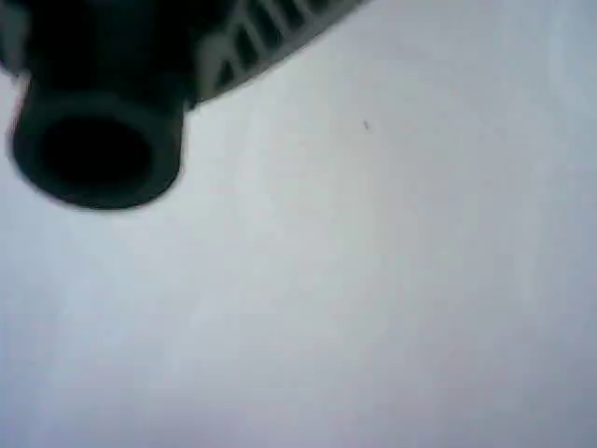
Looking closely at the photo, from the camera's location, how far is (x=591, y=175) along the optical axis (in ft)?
0.65

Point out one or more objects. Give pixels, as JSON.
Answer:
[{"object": "sleeve", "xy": [98, 155]}]

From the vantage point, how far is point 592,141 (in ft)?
0.63

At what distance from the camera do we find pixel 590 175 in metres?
0.20
